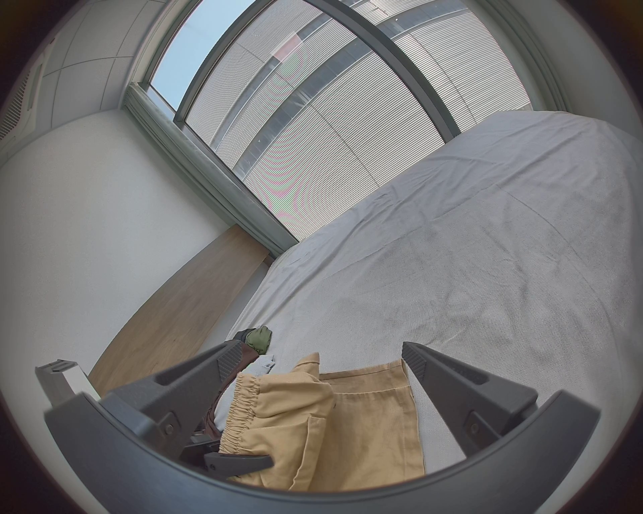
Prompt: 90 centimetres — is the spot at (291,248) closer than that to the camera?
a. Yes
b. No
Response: b

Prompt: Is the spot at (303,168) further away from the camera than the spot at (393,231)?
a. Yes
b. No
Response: a

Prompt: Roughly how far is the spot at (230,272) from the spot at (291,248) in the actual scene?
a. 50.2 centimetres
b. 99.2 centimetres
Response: a

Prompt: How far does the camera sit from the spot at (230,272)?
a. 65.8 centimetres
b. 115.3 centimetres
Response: b

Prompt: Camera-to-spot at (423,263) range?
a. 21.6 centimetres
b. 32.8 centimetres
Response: b

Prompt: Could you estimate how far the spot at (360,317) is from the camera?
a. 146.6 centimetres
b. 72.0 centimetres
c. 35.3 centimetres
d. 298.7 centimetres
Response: c

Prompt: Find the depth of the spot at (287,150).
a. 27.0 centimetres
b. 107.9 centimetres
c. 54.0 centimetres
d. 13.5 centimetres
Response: b

